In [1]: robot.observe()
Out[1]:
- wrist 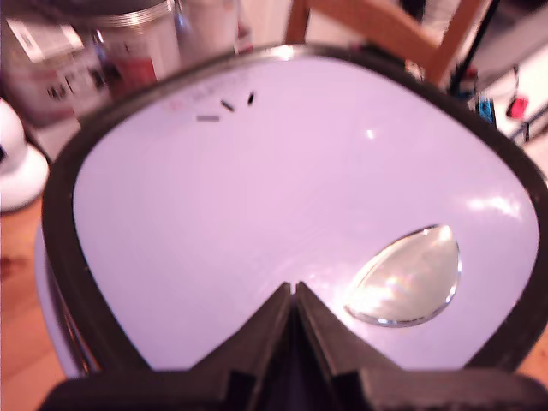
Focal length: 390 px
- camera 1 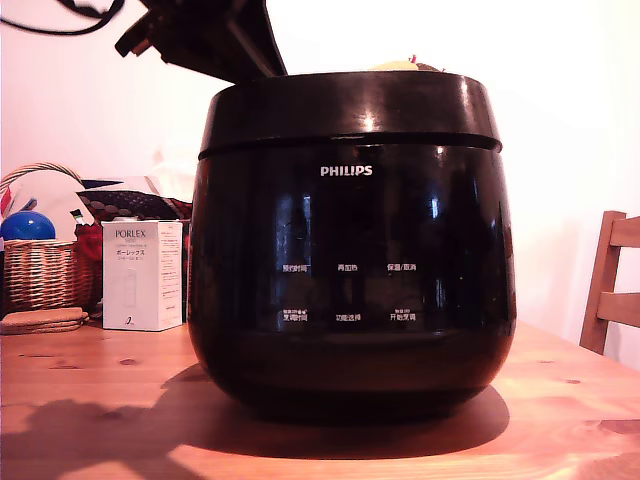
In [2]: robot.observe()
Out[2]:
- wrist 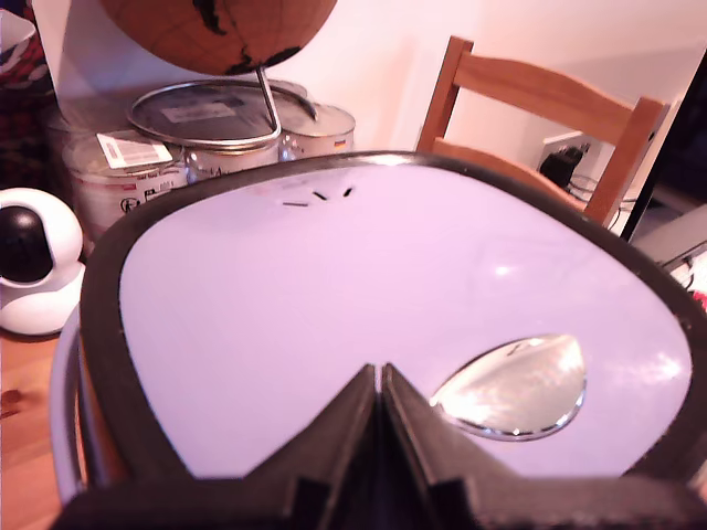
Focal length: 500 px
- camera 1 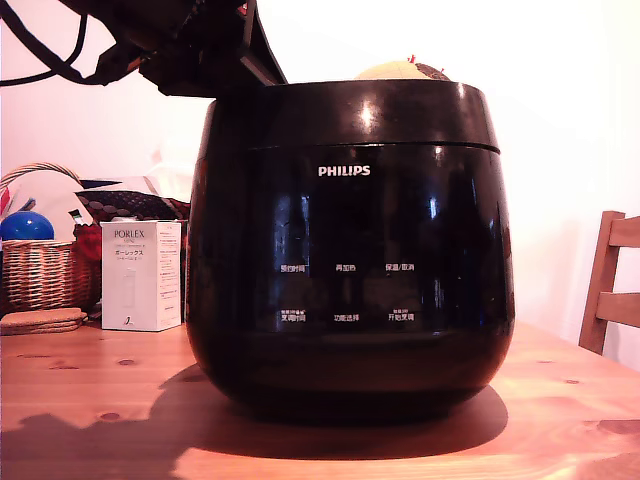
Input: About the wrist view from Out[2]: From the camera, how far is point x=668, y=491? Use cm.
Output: 5.4
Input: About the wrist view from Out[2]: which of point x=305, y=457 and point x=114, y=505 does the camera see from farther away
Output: point x=305, y=457
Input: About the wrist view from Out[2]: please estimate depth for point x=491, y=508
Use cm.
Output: 5.3
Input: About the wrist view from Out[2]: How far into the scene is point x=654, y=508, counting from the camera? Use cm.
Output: 5.2
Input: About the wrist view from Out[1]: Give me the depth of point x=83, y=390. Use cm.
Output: 5.6
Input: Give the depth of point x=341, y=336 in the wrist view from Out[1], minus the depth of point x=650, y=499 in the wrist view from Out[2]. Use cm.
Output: 3.9
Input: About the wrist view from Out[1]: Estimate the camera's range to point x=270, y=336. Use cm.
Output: 9.3
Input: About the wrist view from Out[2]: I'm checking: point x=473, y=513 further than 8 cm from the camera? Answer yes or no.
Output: No.
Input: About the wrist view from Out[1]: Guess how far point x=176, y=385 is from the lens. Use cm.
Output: 5.6
